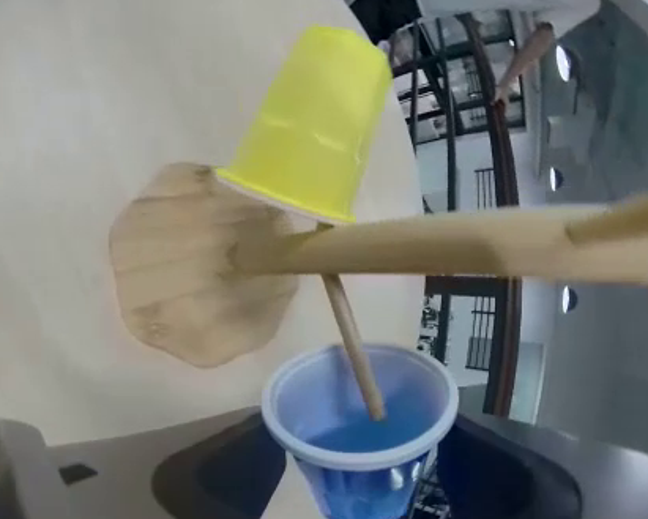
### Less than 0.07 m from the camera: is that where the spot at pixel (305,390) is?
No

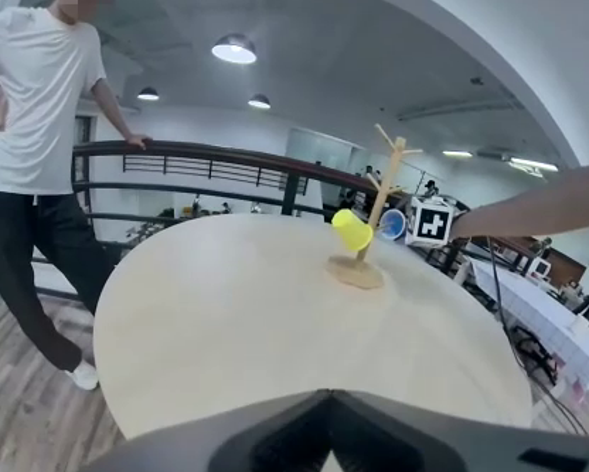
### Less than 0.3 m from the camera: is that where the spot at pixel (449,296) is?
No

